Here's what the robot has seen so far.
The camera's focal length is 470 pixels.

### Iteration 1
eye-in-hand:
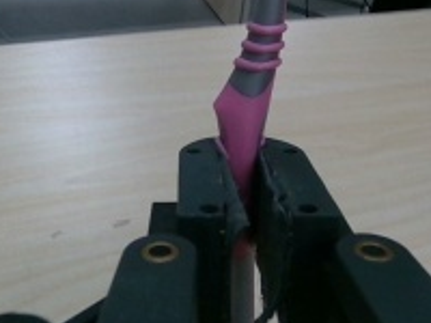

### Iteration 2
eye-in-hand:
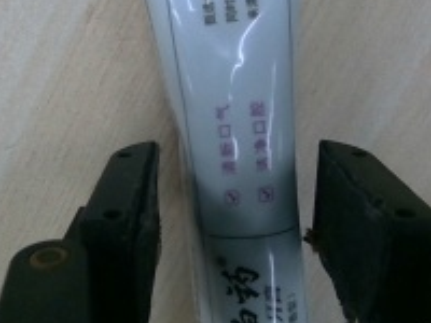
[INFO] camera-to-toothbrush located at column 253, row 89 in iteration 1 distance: 3.4 inches

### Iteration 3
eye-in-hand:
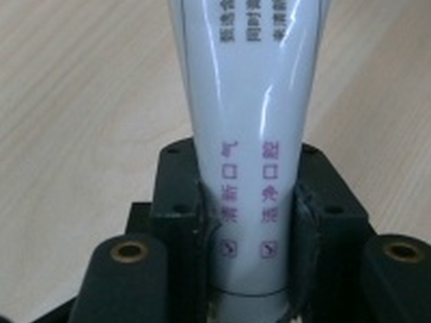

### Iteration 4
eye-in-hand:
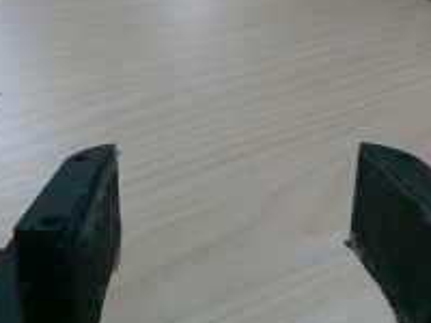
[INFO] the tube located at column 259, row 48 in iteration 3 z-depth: 2.7 inches

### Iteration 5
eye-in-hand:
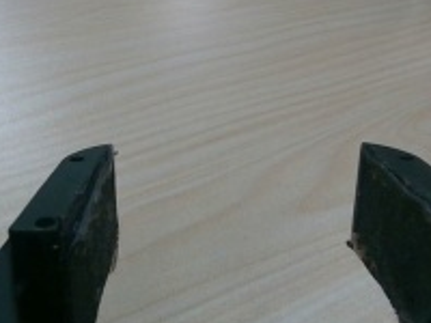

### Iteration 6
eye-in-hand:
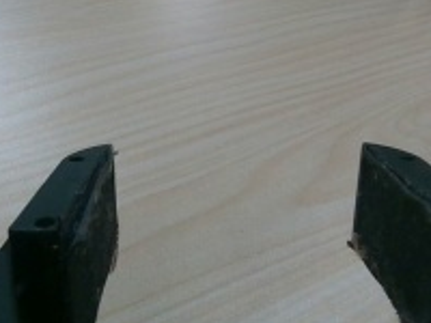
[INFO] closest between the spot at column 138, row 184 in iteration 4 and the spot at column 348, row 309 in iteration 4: the spot at column 348, row 309 in iteration 4
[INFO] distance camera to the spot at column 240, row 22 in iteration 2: 3.6 inches
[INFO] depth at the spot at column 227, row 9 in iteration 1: 67.4 inches
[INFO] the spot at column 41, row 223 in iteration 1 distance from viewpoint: 9.2 inches
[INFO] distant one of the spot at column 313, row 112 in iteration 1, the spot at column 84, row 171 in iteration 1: the spot at column 313, row 112 in iteration 1
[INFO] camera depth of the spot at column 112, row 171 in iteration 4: 3.8 inches
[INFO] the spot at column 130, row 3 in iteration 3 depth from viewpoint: 9.3 inches
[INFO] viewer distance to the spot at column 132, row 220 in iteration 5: 6.9 inches
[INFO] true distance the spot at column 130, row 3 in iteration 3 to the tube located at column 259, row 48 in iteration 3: 7.4 inches
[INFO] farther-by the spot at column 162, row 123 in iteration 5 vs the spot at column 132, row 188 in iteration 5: 1.3 inches
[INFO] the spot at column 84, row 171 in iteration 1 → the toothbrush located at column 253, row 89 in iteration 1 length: 7.6 inches
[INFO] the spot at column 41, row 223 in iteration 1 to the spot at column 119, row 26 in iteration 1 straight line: 61.2 inches
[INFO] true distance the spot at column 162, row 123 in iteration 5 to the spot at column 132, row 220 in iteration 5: 2.4 inches
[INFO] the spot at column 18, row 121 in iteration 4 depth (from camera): 9.3 inches
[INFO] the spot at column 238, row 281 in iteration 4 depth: 6.8 inches
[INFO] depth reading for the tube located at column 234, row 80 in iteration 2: 3.6 inches
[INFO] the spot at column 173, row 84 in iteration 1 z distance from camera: 13.2 inches
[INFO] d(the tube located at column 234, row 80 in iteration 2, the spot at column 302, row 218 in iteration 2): 1.7 inches
